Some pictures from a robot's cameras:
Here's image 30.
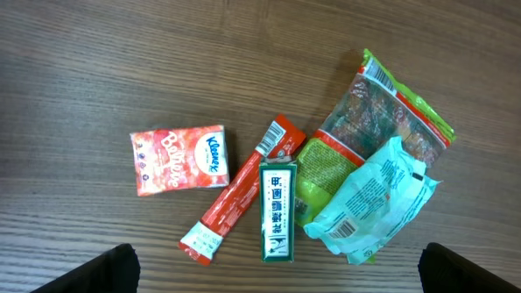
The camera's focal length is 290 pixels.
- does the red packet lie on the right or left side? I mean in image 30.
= left
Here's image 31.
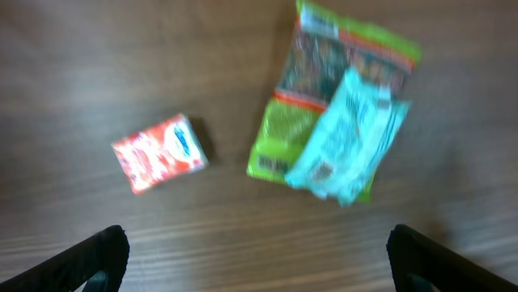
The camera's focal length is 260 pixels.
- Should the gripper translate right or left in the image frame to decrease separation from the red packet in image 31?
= left
